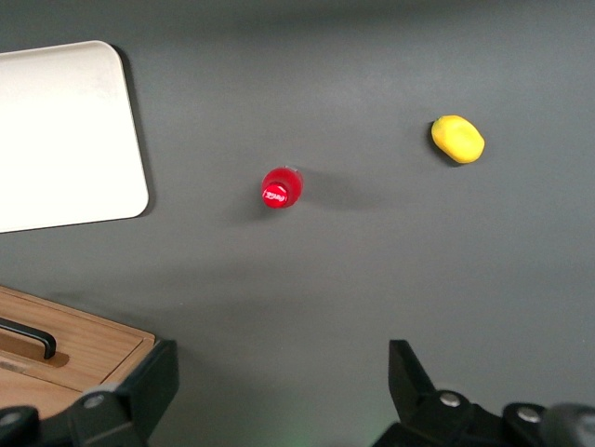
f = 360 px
To be level with the bottle located at (282, 188), the gripper must still advance 25.8 centimetres.
In the gripper's frame, the bottle located at (282, 188) sits relative to its pointing line, up or down, at 6.1 centimetres up.
